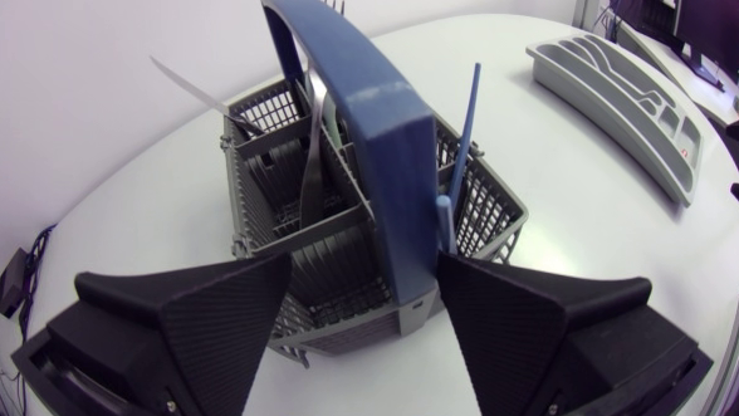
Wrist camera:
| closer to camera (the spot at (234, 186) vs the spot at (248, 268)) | the spot at (248, 268) |
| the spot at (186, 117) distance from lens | 45.5 cm |
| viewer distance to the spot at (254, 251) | 16.6 cm |
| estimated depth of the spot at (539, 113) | 34.6 cm |
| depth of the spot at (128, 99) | 35.3 cm |
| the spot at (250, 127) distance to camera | 24.4 cm |
